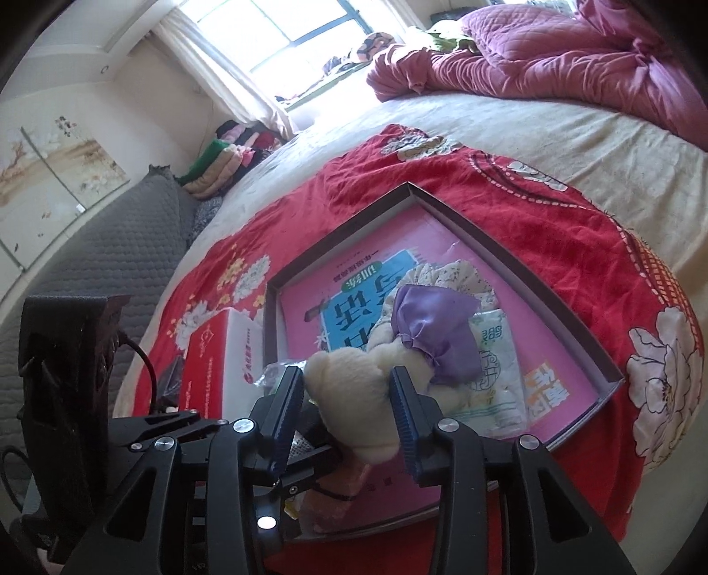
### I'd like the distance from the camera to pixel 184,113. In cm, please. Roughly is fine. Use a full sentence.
The camera is separated from pixel 184,113 by 193cm.

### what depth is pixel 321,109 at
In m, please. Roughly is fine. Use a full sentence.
Seen from the camera, pixel 321,109 lies at a depth of 2.27m.

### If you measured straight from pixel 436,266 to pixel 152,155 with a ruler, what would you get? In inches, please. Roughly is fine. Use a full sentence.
The actual distance between pixel 436,266 and pixel 152,155 is close to 105in.

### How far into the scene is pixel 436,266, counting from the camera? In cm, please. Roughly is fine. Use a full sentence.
The camera sees pixel 436,266 at a depth of 24cm.

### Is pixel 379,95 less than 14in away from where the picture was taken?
no

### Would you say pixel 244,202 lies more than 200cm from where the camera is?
no

